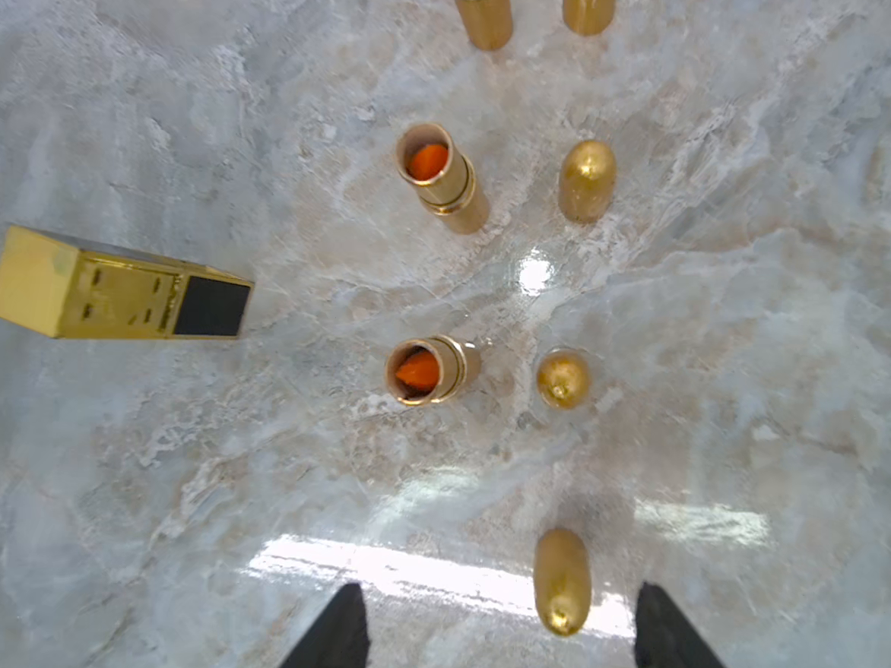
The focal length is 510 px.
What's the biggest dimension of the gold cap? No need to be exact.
0.04 meters.

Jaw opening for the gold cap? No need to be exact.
0.02 meters.

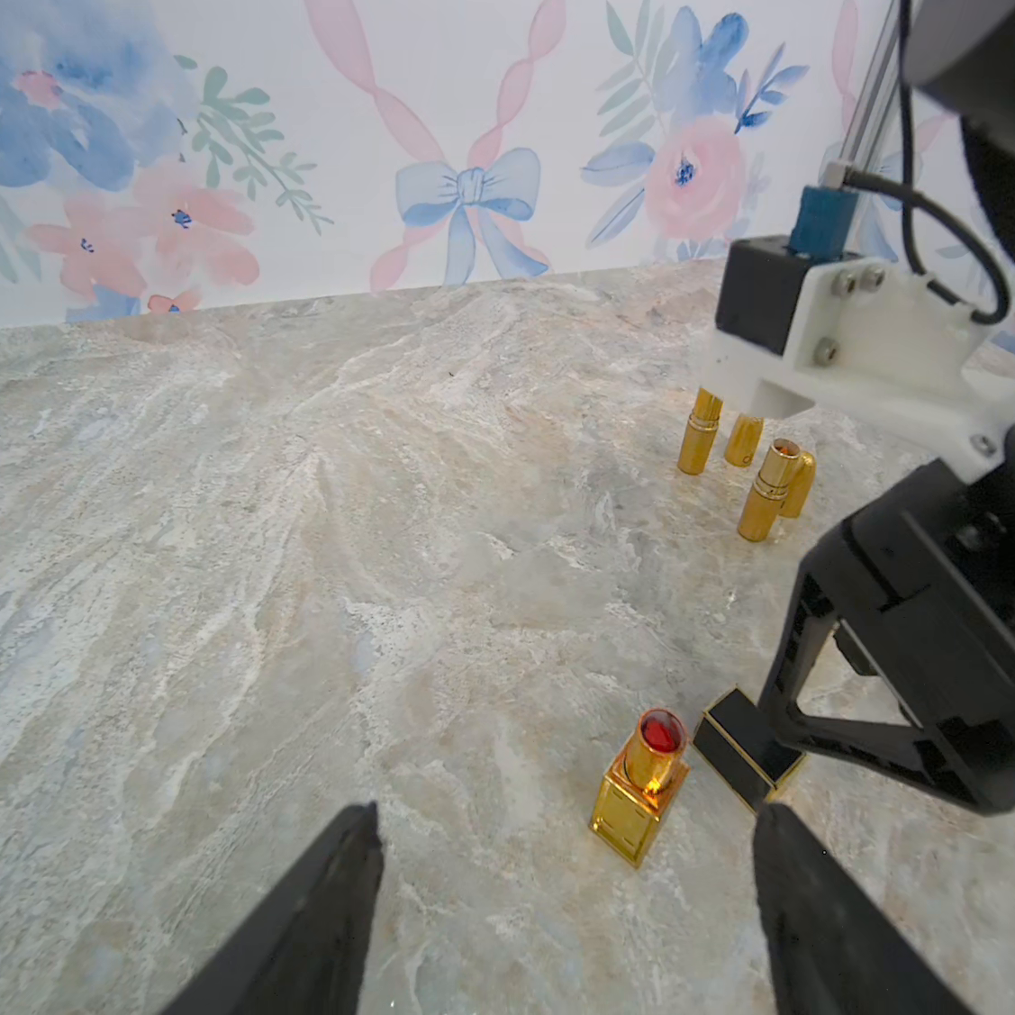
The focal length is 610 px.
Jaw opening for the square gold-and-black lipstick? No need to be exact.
0.02 meters.

